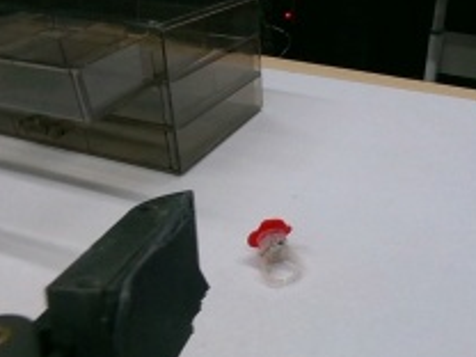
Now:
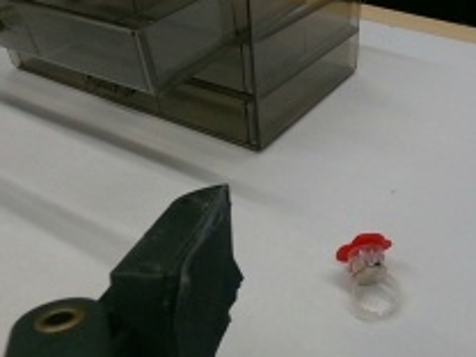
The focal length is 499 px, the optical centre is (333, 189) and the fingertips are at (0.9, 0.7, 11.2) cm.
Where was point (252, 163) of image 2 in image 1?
[175, 184]
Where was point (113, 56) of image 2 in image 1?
[51, 95]
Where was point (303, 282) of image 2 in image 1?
[223, 266]
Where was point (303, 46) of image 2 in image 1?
[213, 88]
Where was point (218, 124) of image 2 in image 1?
[142, 155]
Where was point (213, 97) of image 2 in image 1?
[137, 133]
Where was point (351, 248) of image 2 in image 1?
[258, 233]
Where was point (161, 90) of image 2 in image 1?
[94, 120]
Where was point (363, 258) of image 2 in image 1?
[269, 240]
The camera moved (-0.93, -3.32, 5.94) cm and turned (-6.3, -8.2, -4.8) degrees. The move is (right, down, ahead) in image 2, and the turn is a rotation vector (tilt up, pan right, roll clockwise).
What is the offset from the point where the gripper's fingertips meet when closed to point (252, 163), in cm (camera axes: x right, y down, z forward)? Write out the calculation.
In image 1: (175, 184)
Lens distortion: small
With the camera's turn undone = (175, 184) rotated by (6.3, 8.2, 4.8) degrees = (253, 120)
Disparity in y = 120 − 163 = -43 px
Pixels from centre = 120 − 189 = -69 px
Depth = (focal length × move down − pixels from centre × move ahead) ÷ disparity = (499 × (-3.32) − (-69) × 5.94) ÷ (-43) = (-1656.68 − (-409.86)) ÷ (-43) = -1246.82 ÷ (-43) = 29.0 cm
Right of the camera = (x − centre x) × depth ÷ focal length = (252 − 333) × 29.0 ÷ 499 = -4.7 cm
Down from the camera = (y − centre y) × depth ÷ focal length = (163 − 189) × 29.0 ÷ 499 = -1.5 cm
From the fingertips = (right, down, depth) − fingertips = (-4.7, -1.5, 29.0) − (0.9, 0.7, 11.2) = (-5.6, -2.2, 17.8) cm
Is that point where the fingertips would close? no
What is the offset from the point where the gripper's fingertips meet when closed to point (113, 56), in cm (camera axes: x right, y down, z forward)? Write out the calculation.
In image 1: (51, 95)
Lens distortion: small
With the camera's turn undone = (51, 95) rotated by (6.3, 8.2, 4.8) degrees = (143, 25)
Disparity in y = 25 − 56 = -31 px
Pixels from centre = 25 − 189 = -164 px
Depth = (focal length × move down − pixels from centre × move ahead) ÷ disparity = (499 × (-3.32) − (-164) × 5.94) ÷ (-31) = (-1656.68 − (-974.16)) ÷ (-31) = -682.52 ÷ (-31) = 22.0 cm
Right of the camera = (x − centre x) × depth ÷ focal length = (113 − 333) × 22.0 ÷ 499 = -9.7 cm
Down from the camera = (y − centre y) × depth ÷ focal length = (56 − 189) × 22.0 ÷ 499 = -5.9 cm
From the fingertips = (right, down, depth) − fingertips = (-9.7, -5.9, 22.0) − (0.9, 0.7, 11.2) = (-10.6, -6.6, 10.8) cm
Is that point where the fingertips would close? no
